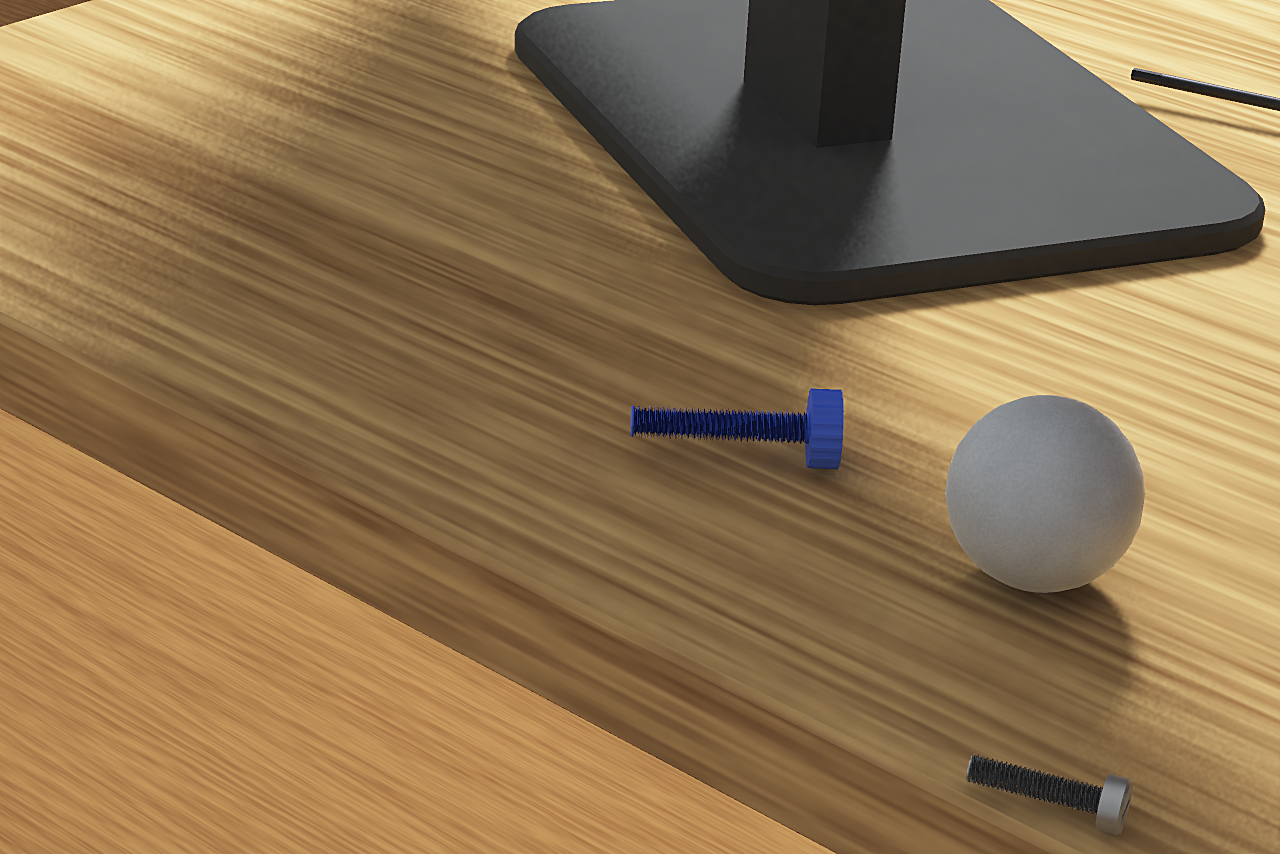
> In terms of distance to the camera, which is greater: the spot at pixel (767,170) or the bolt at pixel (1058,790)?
The farther one is the spot at pixel (767,170).
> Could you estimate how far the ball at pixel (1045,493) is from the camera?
Somewhere near 58.8cm.
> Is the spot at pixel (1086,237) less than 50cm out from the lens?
No.
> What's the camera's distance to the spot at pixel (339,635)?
It's 192.1cm away.
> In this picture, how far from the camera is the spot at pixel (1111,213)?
Its depth is about 78.0cm.
